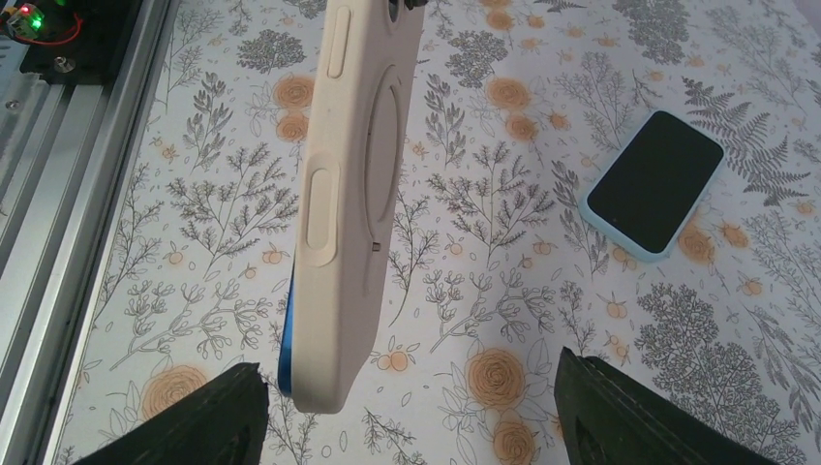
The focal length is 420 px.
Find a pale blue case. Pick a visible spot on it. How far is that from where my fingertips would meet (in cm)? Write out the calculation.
Where the fingertips would meet: pixel (420, 384), depth ≈ 9.5 cm
Pale blue case: pixel (656, 184), depth ≈ 34.4 cm
Forward = object depth - fingertip depth = 34.4 - 9.5 = 24.9 cm
Right of the fingertips ≈ 20.2 cm
Down from the fingertips ≈ -7.7 cm
Straight-line distance = √(forward² + right² + down²) = √(24.9² + 20.2² + (-7.7)²) = 33.0 cm
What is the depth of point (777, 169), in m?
0.379
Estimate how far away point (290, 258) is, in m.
0.303
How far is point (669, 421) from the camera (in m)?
0.063
